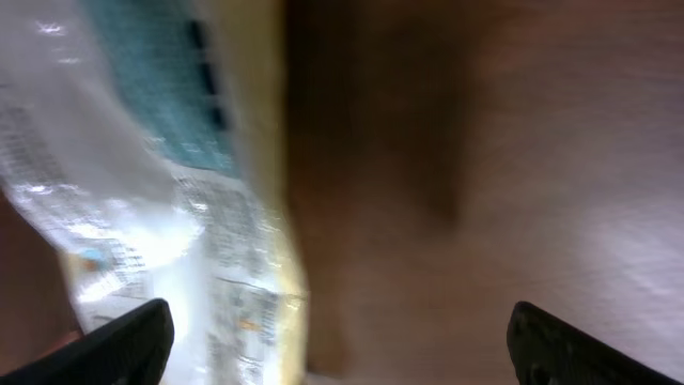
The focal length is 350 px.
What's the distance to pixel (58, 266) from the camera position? 22.5 cm
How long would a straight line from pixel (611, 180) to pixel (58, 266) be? 29.8 cm
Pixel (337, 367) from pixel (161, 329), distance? 10.9 cm
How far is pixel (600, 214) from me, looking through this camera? 10.9 cm
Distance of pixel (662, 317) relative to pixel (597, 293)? 1.9 cm
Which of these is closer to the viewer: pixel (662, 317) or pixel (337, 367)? pixel (662, 317)
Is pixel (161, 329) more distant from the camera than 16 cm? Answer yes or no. no
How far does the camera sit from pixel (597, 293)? 11.8 cm
